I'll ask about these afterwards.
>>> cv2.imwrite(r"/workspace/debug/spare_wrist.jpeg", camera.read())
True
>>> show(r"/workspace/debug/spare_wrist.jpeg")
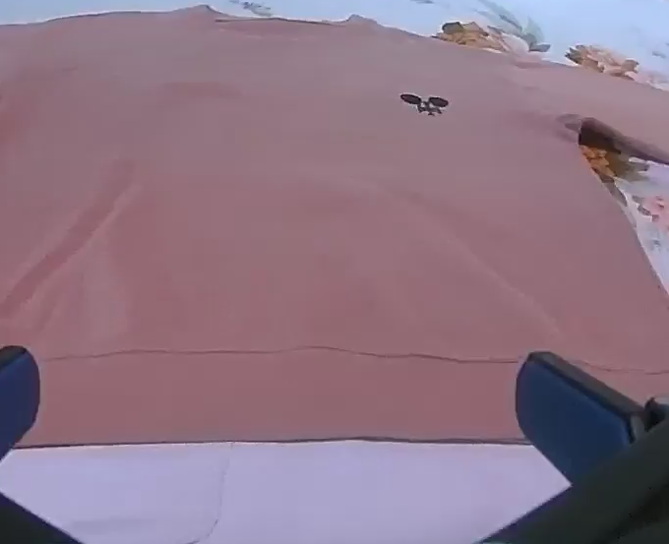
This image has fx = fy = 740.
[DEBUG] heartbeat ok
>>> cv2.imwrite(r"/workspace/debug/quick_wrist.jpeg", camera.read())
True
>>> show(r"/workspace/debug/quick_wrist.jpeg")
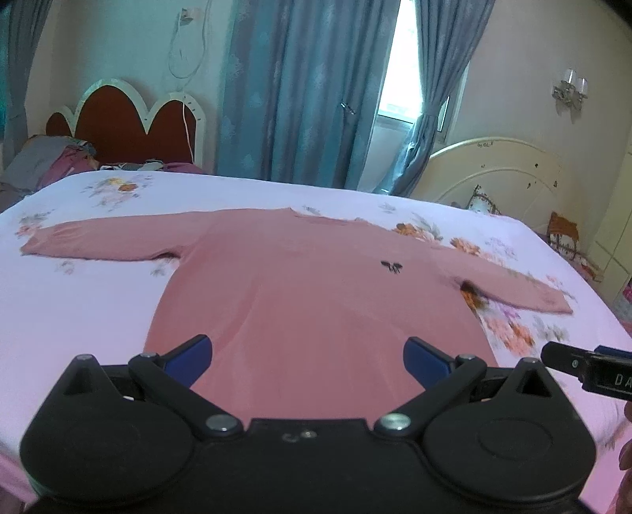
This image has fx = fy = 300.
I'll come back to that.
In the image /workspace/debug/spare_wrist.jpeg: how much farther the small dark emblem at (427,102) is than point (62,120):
117 mm
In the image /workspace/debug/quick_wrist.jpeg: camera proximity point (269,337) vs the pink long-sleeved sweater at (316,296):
point (269,337)
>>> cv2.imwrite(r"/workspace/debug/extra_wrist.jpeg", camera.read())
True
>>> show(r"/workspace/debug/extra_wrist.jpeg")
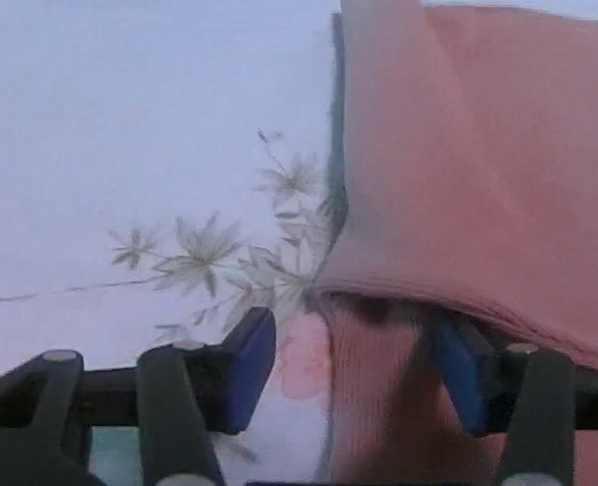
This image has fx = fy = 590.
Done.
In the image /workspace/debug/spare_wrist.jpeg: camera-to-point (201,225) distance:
460 mm
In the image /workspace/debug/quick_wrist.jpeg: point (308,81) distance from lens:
1325 mm
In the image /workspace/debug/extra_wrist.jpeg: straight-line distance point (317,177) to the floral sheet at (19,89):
152 mm
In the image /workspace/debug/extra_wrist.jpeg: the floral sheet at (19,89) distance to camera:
252 mm
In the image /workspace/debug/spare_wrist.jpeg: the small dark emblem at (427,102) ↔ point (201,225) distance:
281 mm
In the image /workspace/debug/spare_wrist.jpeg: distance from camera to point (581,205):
541 mm
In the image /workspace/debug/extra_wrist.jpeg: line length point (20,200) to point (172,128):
72 mm
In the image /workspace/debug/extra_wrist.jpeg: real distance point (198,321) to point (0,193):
100 mm
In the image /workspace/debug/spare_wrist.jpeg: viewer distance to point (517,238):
496 mm
